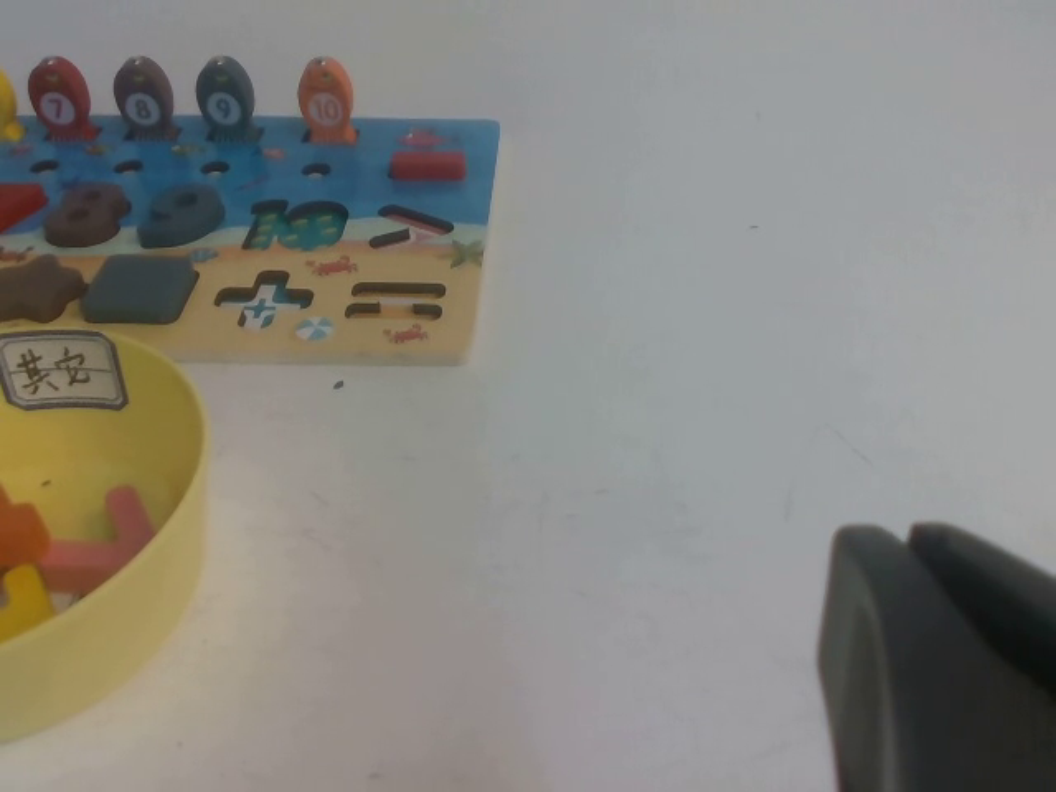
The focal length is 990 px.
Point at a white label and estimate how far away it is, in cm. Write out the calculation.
Position in the image: (53, 370)
Opposite edges: (63, 331), (64, 406)
Size in pixels = sqrt((64 - 63)^2 + (406 - 331)^2) = 75 px
Actual size: about 2.4 cm
Distance = focal length * actual size / size in pixels = 990 * 2.4 / 75 = 31.7 cm
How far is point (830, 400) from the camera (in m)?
0.333
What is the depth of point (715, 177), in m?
0.450
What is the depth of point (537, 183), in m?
0.453
